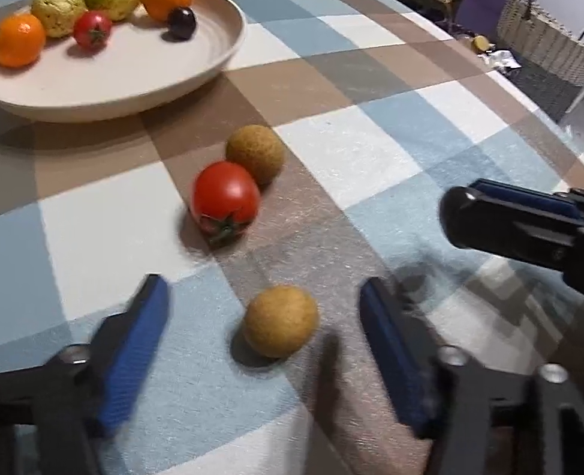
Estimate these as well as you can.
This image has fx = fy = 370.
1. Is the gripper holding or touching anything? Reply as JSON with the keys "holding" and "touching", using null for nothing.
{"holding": null, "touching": null}
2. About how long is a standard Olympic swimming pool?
A standard Olympic swimming pool is 50 metres long.
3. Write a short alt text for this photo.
A robot gripper reaches over a checked tablecloth with small round fruits and a plate on it.
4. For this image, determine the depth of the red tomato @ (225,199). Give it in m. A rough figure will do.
approx. 0.16 m
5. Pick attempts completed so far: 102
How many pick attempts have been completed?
102 pick attempts
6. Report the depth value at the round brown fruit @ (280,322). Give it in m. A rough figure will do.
approx. 0.14 m
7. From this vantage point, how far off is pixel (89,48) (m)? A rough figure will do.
approx. 0.24 m
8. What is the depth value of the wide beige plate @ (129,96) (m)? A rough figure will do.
approx. 0.18 m
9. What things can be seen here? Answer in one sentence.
There is a pale plate with small round fruits on it, a red tomato and two brownish round fruits on a checked cloth, and dark gripper fingers.
